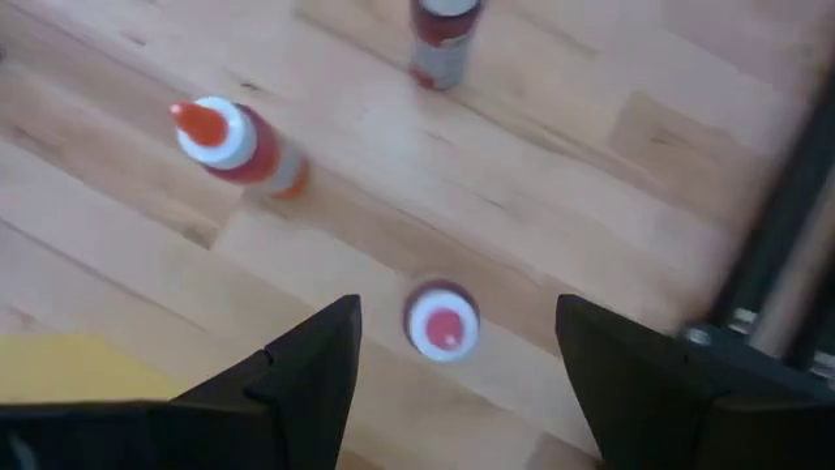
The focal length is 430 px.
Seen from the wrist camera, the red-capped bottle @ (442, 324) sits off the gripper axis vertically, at 4.0 cm down.
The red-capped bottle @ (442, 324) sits 17.6 cm from the camera.
